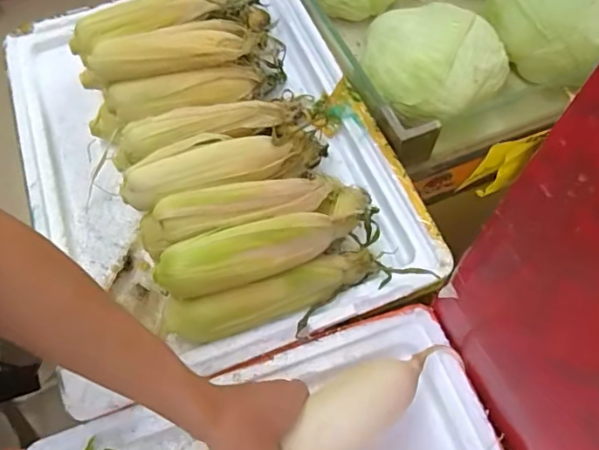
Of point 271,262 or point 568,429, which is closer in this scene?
point 568,429

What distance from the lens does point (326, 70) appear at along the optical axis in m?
0.715

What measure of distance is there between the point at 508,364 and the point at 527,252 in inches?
5.67

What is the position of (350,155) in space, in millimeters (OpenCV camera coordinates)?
(67, -92, 679)

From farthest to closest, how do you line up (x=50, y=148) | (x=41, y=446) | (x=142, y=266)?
1. (x=50, y=148)
2. (x=142, y=266)
3. (x=41, y=446)

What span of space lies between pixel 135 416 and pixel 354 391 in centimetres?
22.5

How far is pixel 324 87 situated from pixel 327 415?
0.432 m

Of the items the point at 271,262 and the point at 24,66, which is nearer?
the point at 271,262

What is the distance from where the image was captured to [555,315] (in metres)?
0.377

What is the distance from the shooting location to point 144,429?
53.3cm

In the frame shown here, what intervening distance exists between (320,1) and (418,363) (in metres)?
0.552

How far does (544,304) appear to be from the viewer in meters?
0.387

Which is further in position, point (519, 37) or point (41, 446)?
point (519, 37)

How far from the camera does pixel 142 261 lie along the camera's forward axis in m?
0.622

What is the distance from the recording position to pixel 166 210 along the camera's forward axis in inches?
21.55

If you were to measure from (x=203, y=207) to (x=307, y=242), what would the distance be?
0.387 ft

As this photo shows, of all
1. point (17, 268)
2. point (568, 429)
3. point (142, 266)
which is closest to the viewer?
point (17, 268)

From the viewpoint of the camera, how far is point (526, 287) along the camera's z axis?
1.302ft

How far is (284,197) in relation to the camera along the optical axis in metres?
0.562

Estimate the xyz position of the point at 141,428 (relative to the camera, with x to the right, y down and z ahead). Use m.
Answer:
(-0.162, 0.208, 0.533)

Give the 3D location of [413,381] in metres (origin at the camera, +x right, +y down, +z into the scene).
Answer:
(0.107, 0.148, 0.506)

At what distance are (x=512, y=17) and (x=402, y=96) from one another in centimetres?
21.5

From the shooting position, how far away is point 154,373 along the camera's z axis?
38.2 centimetres
